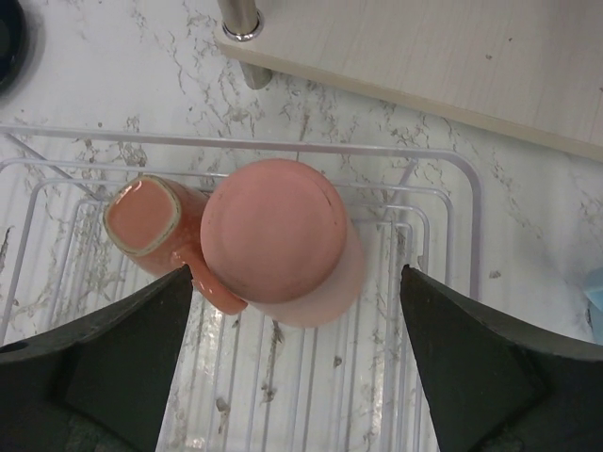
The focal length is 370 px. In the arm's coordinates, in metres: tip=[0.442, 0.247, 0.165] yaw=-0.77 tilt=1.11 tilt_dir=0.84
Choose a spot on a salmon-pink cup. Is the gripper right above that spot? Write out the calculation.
Salmon-pink cup: pixel (154, 217)
Spot straight below the gripper: (295, 278)
Error right in the image ~ -0.081 m
Error up in the image ~ 0.037 m
Image right, in the arm's axes = (cos(yaw), sin(yaw)) = (cos(-0.77), sin(-0.77)) = (0.718, -0.696)
Image up, in the arm's axes = (-sin(yaw), cos(yaw)) = (0.696, 0.718)
Move = error right * image right + error up * image up = -0.081 * (0.718, -0.696) + 0.037 * (0.696, 0.718) = (-0.032, 0.083) m
Target = tip + move = (0.442, 0.247) + (-0.032, 0.083) = (0.410, 0.330) m
Distance to move = sqrt((-0.032)**2 + 0.083**2) = 0.089 m
Lined up (within 0.02 m)? 0.089 >= 0.02, so no
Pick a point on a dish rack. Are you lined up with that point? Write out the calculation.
Dish rack: pixel (260, 385)
Spot straight below the gripper: (295, 278)
Error right in the image ~ -0.040 m
Error up in the image ~ -0.067 m
Image right, in the arm's axes = (cos(yaw), sin(yaw)) = (cos(-0.77), sin(-0.77)) = (0.718, -0.696)
Image up, in the arm's axes = (-sin(yaw), cos(yaw)) = (0.696, 0.718)
Move = error right * image right + error up * image up = -0.040 * (0.718, -0.696) + (-0.067) * (0.696, 0.718) = (-0.075, -0.020) m
Target = tip + move = (0.442, 0.247) + (-0.075, -0.020) = (0.367, 0.227) m
Distance to move = sqrt((-0.075)**2 + (-0.020)**2) = 0.078 m
Lined up (within 0.02 m)? 0.078 >= 0.02, so no
